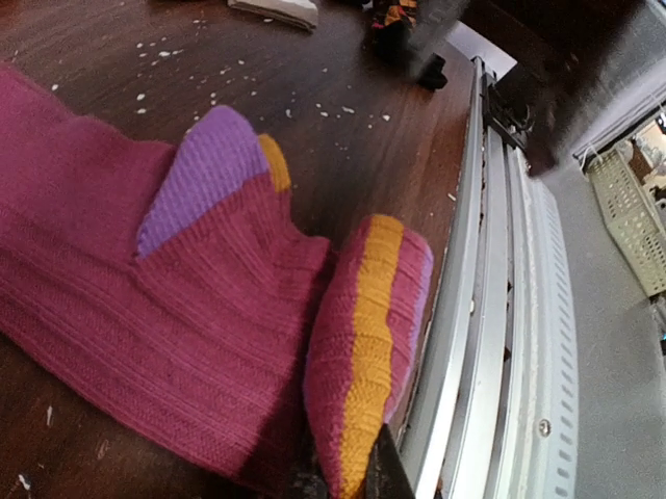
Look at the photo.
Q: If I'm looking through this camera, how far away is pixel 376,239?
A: 10.6 centimeters.
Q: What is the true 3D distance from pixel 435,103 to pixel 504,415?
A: 25.1 centimeters.
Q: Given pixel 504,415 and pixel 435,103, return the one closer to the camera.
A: Pixel 504,415.
